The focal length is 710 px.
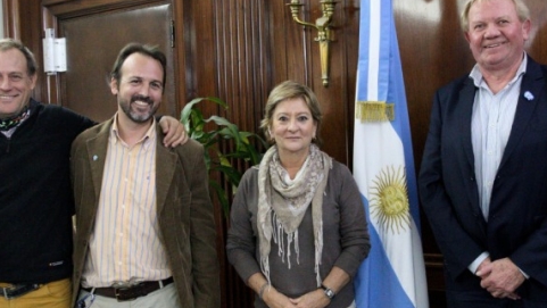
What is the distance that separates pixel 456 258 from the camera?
231 cm

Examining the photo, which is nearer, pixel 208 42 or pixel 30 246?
pixel 30 246

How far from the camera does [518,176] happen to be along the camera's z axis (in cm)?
220

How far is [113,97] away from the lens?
380cm

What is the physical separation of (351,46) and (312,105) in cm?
65

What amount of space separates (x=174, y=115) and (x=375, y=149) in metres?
1.29

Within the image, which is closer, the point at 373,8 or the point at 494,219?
the point at 494,219

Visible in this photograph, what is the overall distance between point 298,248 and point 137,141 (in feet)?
2.10

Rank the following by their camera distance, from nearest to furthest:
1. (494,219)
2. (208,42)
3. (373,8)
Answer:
(494,219) < (373,8) < (208,42)

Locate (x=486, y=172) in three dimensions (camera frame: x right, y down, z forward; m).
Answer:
(0.67, 0.06, 2.30)

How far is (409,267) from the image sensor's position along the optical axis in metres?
2.56

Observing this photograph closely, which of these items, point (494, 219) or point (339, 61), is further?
point (339, 61)

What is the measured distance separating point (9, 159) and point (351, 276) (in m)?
1.19

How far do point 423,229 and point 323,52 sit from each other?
83 cm

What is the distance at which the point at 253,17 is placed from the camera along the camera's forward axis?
10.6 ft

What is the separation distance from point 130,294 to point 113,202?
0.30m

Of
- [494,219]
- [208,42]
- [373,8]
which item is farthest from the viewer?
[208,42]

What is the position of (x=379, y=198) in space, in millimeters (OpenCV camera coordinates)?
(382, 160, 2615)

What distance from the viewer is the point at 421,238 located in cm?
277

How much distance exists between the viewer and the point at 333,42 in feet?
9.91

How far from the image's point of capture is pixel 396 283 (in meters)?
2.58

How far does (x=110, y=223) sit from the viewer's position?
2306mm

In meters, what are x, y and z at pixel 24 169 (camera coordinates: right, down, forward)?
(-0.82, 0.05, 2.32)
